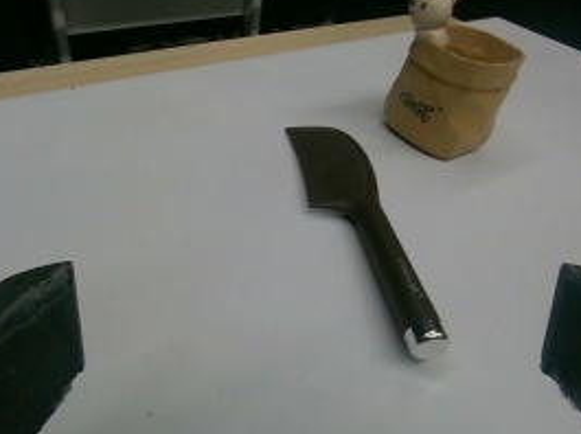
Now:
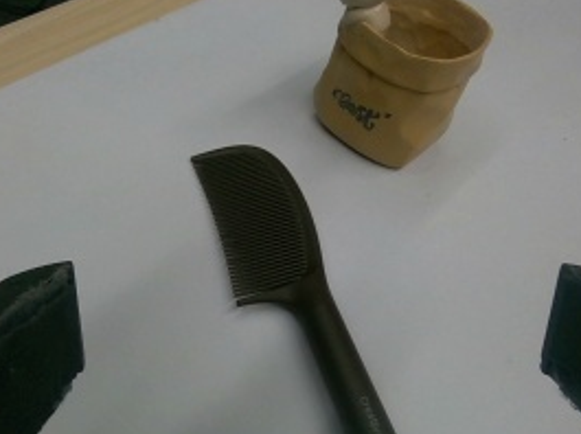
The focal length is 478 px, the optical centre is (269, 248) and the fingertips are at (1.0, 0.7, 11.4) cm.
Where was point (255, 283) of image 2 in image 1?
[324, 194]
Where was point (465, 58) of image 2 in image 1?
[503, 65]
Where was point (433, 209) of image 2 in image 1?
[472, 188]
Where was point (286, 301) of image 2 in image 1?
[347, 209]
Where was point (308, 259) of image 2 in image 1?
[367, 188]
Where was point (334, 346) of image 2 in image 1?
[385, 244]
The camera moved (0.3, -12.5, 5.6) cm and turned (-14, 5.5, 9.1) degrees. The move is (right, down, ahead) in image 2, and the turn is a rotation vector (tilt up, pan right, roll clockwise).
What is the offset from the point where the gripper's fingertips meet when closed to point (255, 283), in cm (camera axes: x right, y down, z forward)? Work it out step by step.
In image 1: (324, 194)
Lens distortion: small
With the camera's turn undone = (324, 194) rotated by (14, -5.5, -9.1) degrees = (260, 66)
Shift in y = 66 - 283 = -217 px
Pixels from centre = 66 - 248 = -182 px
Depth = (focal length * move down - pixels from centre * move ahead) / shift = (478 * (-12.5) - (-182) * 5.6) / (-217) = (-5975 - (-1019.2)) / (-217) = -4955.8 / (-217) = 22.8 cm
Right of the camera = (x - centre x) * depth / focal length = (255 - 269) * 22.8 / 478 = -0.7 cm
Down from the camera = (y - centre y) * depth / focal length = (283 - 248) * 22.8 / 478 = 1.7 cm
Offset = (right, down, depth) - fingertips = (-0.7, 1.7, 22.8) - (1.0, 0.7, 11.4) = (-1.7, 1.0, 11.4) cm
Between the fingers? no
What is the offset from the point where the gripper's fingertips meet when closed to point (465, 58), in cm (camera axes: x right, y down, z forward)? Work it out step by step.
In image 1: (503, 65)
Lens distortion: small
With the camera's turn undone = (503, 65) rotated by (14, -5.5, -9.1) degrees = (433, -111)
Shift in y = -111 - 58 = -169 px
Pixels from centre = -111 - 248 = -359 px
Depth = (focal length * move down - pixels from centre * move ahead) / shift = (478 * (-12.5) - (-359) * 5.6) / (-169) = (-5975 - (-2010.4)) / (-169) = -3964.6 / (-169) = 23.5 cm
Right of the camera = (x - centre x) * depth / focal length = (465 - 269) * 23.5 / 478 = 9.6 cm
Down from the camera = (y - centre y) * depth / focal length = (58 - 248) * 23.5 / 478 = -9.3 cm
Offset = (right, down, depth) - fingertips = (9.6, -9.3, 23.5) - (1.0, 0.7, 11.4) = (8.6, -10.0, 12.1) cm
Between the fingers? no
